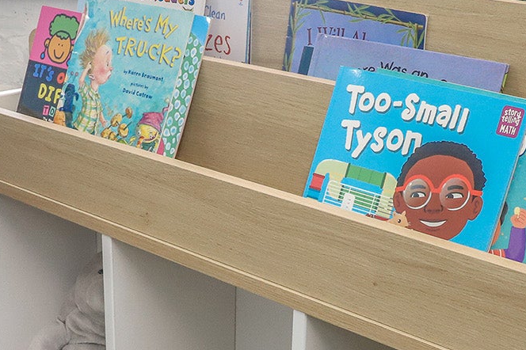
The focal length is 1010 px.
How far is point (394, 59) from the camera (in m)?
1.191
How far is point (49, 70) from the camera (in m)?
1.552
